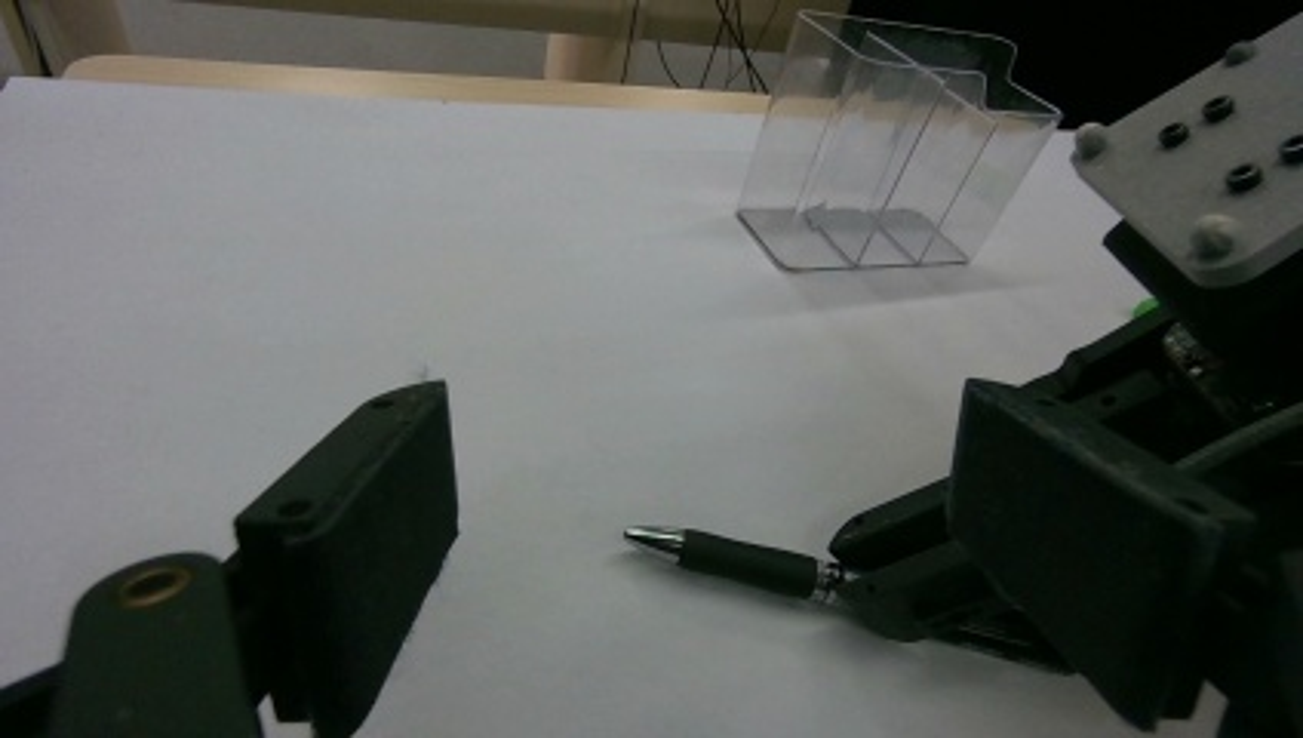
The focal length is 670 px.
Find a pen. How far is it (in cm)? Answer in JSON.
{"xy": [794, 576], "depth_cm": 18.5}
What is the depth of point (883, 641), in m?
0.186
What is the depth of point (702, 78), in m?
2.249
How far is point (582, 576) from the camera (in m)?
0.182
